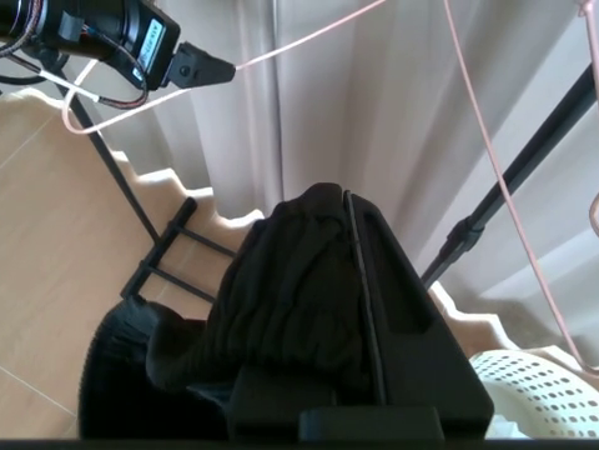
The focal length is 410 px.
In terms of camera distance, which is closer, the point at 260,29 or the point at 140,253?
the point at 260,29

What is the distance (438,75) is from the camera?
649 millimetres

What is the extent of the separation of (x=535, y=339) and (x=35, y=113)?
200.9 cm

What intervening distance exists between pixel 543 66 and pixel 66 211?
1483 millimetres

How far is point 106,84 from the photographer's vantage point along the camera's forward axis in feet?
3.696

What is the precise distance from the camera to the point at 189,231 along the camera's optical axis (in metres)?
1.404

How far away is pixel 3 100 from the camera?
1689 millimetres

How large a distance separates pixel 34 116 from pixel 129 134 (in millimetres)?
643

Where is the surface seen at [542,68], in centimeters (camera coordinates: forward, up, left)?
(52.9, 20.7, -32.1)

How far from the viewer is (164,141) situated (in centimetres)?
131.9

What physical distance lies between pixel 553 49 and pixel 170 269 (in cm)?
119.2

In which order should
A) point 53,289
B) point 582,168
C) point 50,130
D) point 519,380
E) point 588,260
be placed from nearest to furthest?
1. point 582,168
2. point 588,260
3. point 519,380
4. point 53,289
5. point 50,130

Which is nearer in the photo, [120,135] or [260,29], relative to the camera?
[260,29]

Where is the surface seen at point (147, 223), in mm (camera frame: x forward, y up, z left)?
(1229, 6, 455)

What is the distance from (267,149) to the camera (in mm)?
973

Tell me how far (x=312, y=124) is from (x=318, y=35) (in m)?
0.228

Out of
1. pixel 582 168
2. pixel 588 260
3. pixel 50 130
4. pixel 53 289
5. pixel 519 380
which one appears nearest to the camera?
pixel 582 168

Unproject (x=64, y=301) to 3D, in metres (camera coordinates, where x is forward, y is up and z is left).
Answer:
(1.296, -0.245, 0.748)

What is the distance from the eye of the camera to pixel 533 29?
0.500 m

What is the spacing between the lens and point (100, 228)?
1424mm

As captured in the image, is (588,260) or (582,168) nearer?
(582,168)

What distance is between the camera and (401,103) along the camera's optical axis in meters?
0.715

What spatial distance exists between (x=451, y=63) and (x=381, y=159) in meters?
0.274
